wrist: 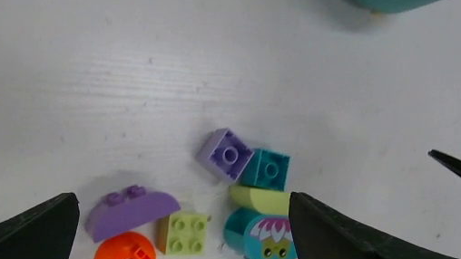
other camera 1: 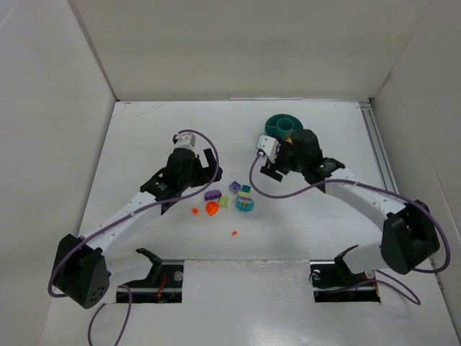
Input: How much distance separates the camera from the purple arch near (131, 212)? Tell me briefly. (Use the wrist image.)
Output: Its depth is about 240 millimeters.
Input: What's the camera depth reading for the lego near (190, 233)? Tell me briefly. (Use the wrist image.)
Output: Roughly 271 millimeters.
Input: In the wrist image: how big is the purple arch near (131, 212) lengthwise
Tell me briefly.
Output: Maybe 64 millimeters.
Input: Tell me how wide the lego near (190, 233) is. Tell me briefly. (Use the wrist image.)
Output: It's about 38 millimeters across.
